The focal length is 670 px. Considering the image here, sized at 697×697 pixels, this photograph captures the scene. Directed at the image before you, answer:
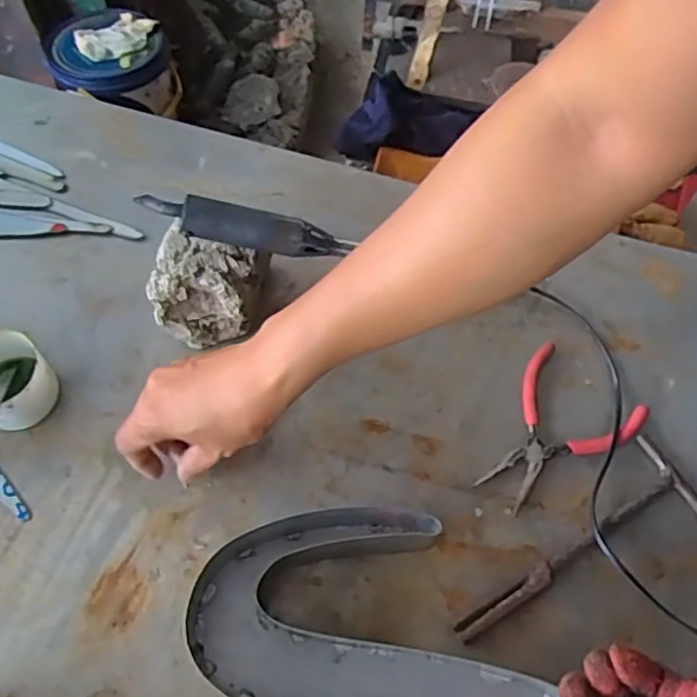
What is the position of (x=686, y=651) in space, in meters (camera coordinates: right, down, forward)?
(0.240, 0.215, 0.473)

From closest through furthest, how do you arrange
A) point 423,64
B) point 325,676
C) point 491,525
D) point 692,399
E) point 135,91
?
point 325,676, point 491,525, point 692,399, point 423,64, point 135,91

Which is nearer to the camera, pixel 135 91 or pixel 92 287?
pixel 92 287

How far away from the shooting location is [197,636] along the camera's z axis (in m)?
0.473

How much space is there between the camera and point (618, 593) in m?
0.497

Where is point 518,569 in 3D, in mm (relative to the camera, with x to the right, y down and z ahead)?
(129, 167, 505)

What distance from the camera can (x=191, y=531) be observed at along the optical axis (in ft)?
1.669

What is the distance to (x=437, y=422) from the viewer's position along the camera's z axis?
1.836 ft

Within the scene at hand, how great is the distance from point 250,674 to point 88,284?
357mm

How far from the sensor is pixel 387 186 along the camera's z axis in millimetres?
670

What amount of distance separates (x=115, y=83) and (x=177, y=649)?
1095mm

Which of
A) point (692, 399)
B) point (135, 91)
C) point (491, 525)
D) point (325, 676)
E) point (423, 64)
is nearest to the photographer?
point (325, 676)

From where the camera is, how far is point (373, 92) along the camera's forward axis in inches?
36.06

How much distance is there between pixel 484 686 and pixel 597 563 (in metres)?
0.127

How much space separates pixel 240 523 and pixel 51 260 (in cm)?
30.2

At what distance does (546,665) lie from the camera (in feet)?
1.544

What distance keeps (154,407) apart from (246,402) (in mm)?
65

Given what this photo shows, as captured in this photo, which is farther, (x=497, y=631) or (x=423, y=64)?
(x=423, y=64)

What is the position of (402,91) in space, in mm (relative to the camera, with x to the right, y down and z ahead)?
(74, -354, 920)

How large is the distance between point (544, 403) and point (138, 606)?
357 millimetres

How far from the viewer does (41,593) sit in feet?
1.601

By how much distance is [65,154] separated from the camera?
2.170 feet
